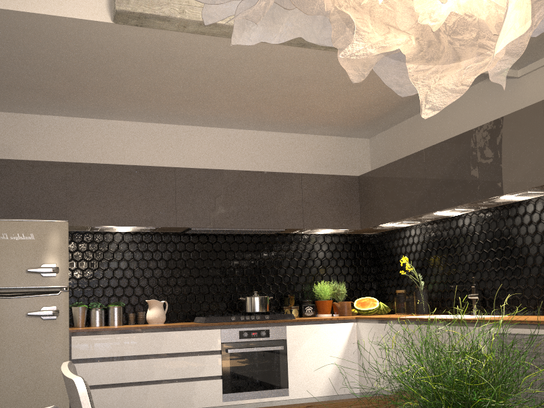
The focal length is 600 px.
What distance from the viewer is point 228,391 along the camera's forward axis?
4.78 meters

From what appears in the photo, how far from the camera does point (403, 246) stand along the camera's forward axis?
5.72 metres

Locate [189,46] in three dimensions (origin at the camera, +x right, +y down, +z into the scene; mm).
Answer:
(-543, -1026, 3971)

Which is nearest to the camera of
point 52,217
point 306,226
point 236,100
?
point 52,217

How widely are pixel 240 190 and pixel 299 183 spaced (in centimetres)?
59

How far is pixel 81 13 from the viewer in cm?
355

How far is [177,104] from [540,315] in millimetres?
3246

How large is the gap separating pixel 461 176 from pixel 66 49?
2908mm

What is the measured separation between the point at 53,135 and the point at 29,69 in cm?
105

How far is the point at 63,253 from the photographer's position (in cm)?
439

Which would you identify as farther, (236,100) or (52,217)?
(236,100)

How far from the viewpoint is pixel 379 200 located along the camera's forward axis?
5.50 m

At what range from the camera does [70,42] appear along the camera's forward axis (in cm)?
384

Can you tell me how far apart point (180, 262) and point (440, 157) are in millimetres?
2417

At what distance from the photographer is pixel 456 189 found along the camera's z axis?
4.54 metres

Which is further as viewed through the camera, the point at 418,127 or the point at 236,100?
the point at 418,127

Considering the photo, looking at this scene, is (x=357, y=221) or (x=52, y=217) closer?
(x=52, y=217)

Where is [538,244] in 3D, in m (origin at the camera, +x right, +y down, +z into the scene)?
(1.86, 0.29, 4.22)

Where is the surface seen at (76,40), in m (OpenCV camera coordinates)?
(-1.23, -1.03, 3.80)

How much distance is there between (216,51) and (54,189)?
179 cm

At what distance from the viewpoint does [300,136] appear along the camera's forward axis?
240 inches

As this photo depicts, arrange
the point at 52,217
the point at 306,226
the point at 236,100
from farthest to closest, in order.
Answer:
the point at 306,226, the point at 236,100, the point at 52,217

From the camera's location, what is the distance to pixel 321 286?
5.90 m
